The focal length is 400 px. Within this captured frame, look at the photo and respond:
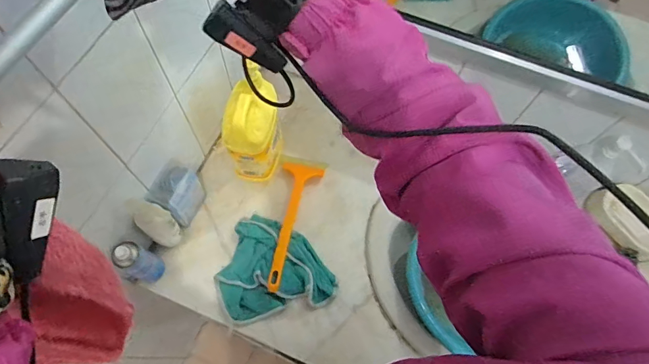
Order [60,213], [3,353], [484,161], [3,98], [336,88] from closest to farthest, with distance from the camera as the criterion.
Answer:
[3,353], [484,161], [336,88], [3,98], [60,213]

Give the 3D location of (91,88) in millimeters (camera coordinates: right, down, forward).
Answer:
(-300, -121, 520)

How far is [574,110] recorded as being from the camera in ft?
2.503

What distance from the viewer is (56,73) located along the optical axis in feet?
1.510

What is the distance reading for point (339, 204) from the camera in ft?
2.813

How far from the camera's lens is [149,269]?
757 millimetres

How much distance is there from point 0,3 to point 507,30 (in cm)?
118.6

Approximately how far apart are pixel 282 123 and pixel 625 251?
2.503 ft

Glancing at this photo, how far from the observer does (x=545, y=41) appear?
1.138 metres

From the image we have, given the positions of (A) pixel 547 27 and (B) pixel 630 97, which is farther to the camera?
(A) pixel 547 27

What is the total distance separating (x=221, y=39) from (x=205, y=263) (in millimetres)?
582

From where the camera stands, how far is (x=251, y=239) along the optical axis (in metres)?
0.813

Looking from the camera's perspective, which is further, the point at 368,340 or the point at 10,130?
the point at 368,340

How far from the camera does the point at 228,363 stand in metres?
1.362

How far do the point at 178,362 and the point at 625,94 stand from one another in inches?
54.23

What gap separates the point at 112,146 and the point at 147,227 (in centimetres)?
17.7

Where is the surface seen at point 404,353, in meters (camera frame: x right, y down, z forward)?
(0.150, 0.321, 0.756)

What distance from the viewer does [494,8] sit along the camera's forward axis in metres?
1.184

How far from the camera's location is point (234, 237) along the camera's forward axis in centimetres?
84.5

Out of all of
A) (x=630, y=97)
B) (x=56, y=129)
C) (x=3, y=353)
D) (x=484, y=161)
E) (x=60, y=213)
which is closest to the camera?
(x=3, y=353)

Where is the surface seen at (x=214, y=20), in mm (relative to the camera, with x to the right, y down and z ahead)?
(-87, -129, 321)

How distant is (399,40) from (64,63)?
15.47 inches

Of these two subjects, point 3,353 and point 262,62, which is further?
point 262,62
